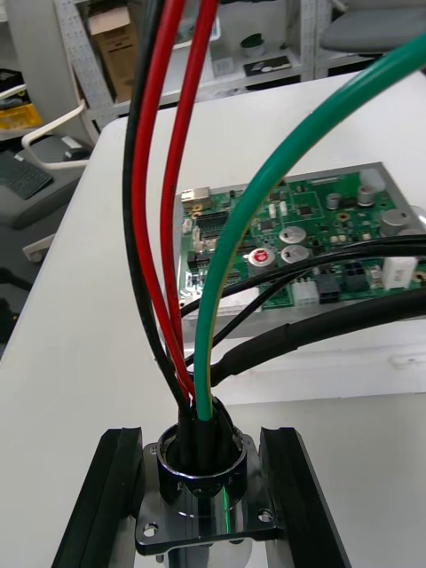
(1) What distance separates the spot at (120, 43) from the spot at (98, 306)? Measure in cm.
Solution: 226.2 cm
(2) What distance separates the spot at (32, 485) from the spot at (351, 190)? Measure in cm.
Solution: 39.2 cm
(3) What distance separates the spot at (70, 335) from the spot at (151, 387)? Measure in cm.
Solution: 14.0 cm
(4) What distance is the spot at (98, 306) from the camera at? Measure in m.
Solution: 0.463 m
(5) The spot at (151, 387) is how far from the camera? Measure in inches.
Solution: 14.6 in
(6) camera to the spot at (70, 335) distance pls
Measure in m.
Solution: 0.439 m
